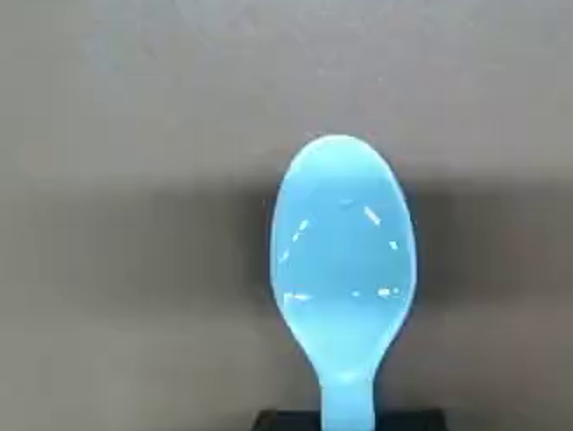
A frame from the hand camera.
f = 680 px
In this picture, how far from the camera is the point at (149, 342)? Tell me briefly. That's 0.163 m.
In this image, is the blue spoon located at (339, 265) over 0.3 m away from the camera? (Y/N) N.
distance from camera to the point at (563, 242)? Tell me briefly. Estimated at 0.144 m.
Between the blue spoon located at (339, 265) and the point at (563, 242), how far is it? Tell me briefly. Straight line: 0.050 m.
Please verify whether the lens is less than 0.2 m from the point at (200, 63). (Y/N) Y.
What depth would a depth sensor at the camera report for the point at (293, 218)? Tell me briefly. Around 0.147 m.
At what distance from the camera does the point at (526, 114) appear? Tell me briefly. Depth: 0.140 m.
